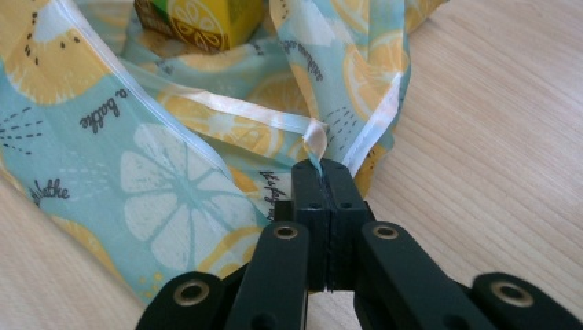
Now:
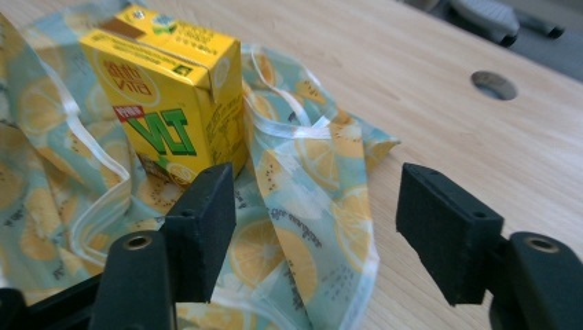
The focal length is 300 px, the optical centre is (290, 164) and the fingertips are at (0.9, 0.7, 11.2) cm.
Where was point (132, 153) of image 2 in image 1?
[131, 3]
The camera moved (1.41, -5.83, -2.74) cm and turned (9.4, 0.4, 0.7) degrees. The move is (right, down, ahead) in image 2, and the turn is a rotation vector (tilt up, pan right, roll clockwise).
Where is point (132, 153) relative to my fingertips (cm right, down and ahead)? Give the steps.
Match in image 1: (131, 3)
Lens distortion: small
Corrected for the turn = (131, 3) rotated by (-9.4, -0.4, -0.7) degrees = (138, 63)
Disparity in y = 63 − 153 = -90 px
Pixels from centre = 63 − 164 = -101 px
Depth = (focal length × move down − pixels from centre × move ahead) ÷ disparity = (300 × (-5.83) − (-101) × (-2.74)) ÷ (-90) = (-1749 − 276.74) ÷ (-90) = -2025.74 ÷ (-90) = 22.5 cm
Right of the camera = (x − centre x) × depth ÷ focal length = (132 − 290) × 22.5 ÷ 300 = -11.8 cm
Down from the camera = (y − centre y) × depth ÷ focal length = (153 − 164) × 22.5 ÷ 300 = -0.8 cm
From the fingertips = (right, down, depth) − fingertips = (-11.8, -0.8, 22.5) − (0.9, 0.7, 11.2) = (-12.7, -1.5, 11.3) cm
If I closed now, would that point be between the fingertips? no
